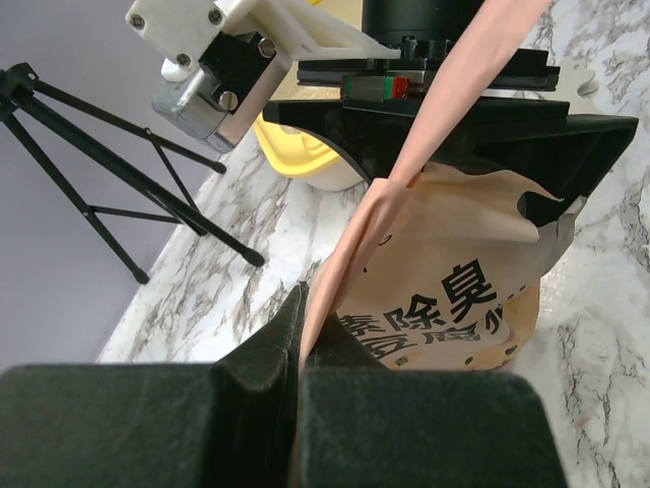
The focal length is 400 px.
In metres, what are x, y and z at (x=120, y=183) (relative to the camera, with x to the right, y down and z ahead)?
(-0.310, -0.098, 0.591)

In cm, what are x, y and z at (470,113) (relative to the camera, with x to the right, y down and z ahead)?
(3.8, -3.6, 10.5)

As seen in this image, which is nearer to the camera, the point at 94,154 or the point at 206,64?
the point at 206,64

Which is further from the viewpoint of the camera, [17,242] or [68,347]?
[68,347]

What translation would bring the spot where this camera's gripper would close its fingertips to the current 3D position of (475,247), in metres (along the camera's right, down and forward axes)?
(0.062, -0.019, 0.001)

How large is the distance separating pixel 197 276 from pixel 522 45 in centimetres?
52.9

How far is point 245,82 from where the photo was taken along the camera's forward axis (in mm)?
120

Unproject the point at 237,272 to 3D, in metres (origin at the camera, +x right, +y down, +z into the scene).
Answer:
(-0.123, 0.033, 0.542)

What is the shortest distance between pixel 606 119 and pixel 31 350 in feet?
2.238

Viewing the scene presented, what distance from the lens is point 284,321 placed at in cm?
11.0

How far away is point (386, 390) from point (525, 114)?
0.111 m

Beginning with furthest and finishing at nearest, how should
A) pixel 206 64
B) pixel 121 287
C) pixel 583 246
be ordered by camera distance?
1. pixel 121 287
2. pixel 583 246
3. pixel 206 64

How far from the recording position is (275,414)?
5.5cm

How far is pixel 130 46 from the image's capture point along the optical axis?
1.938ft

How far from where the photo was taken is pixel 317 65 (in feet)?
0.497

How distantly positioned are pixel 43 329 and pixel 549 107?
2.170ft

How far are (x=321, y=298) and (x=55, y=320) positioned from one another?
2.042ft

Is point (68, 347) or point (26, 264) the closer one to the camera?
point (26, 264)

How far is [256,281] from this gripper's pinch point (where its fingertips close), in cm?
37.7

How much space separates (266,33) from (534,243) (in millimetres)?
135

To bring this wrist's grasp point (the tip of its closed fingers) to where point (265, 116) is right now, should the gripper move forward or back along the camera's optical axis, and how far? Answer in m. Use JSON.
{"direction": "forward", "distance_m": 0.054}

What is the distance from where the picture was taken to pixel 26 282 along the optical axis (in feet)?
1.755

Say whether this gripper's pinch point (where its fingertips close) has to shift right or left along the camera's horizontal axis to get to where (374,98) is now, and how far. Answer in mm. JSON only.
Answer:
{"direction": "right", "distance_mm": 22}

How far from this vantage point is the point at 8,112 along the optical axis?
400mm

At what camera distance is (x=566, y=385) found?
0.294 m

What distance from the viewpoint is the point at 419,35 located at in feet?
0.463

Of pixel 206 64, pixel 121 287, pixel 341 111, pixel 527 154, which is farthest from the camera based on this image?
pixel 121 287
